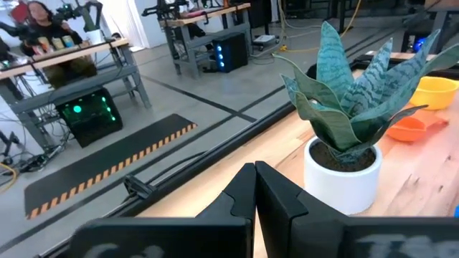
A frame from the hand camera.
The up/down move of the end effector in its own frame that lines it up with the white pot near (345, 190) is 4 inches down.
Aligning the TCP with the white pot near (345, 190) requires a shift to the right.
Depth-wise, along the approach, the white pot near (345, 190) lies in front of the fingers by 6 inches.
